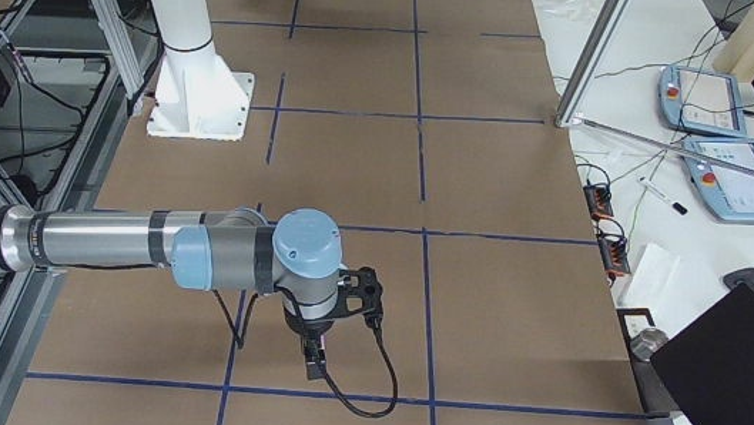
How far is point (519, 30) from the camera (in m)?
1.71
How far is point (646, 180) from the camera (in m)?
1.46
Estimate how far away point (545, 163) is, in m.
1.36
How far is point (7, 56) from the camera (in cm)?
182.1
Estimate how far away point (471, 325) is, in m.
1.10
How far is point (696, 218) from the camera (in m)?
1.40
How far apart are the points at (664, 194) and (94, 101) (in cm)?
242.1
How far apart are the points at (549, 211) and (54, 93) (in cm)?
235.6
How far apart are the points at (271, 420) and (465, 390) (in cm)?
37.7
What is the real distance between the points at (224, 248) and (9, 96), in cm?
255.4
